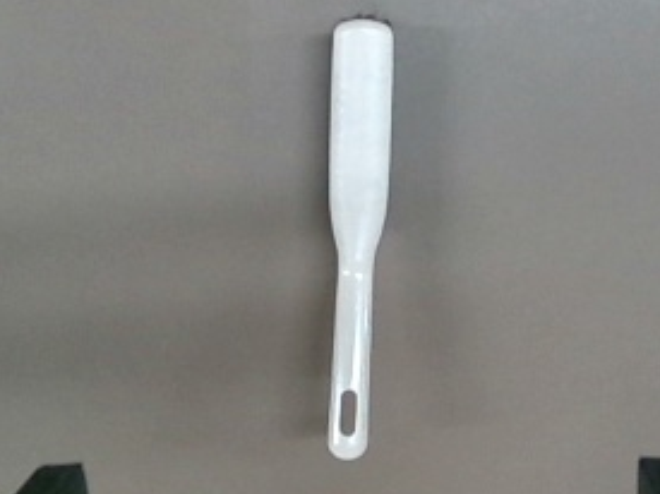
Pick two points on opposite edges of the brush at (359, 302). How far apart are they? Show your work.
True size ≈ 28.4 cm
Opposite edges: (358, 456), (361, 20)
Size in the image = √((361 - 358)² + (456 - 20)²) = 436 px
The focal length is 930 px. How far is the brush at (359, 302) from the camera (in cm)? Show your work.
Depth = focal length · true size / size in the image = 930 · 28.4 / 436 = 60.6 cm
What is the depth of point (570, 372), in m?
0.664
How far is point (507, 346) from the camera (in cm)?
66.1
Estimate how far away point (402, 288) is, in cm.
65.6
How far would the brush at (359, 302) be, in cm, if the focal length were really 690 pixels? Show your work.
Depth = focal length · true size / size in the image = 690 · 28.4 / 436 = 44.9 cm
